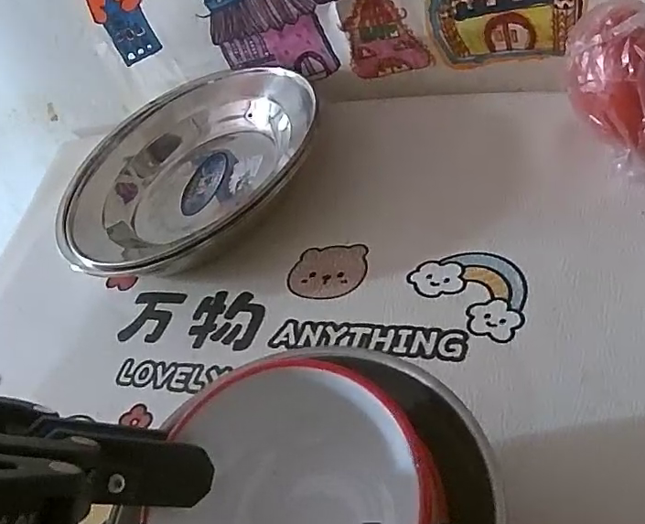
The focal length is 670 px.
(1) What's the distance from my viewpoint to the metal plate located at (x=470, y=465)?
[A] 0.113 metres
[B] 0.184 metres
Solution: B
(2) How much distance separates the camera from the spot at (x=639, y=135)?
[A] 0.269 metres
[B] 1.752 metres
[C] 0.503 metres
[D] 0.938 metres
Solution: A
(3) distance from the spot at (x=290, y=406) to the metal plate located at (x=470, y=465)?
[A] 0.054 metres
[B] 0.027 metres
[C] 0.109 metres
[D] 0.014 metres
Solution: A
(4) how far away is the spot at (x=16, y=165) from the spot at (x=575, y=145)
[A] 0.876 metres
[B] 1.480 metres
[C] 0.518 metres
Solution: C
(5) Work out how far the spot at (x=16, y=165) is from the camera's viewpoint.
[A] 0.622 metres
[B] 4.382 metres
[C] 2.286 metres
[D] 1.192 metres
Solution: A
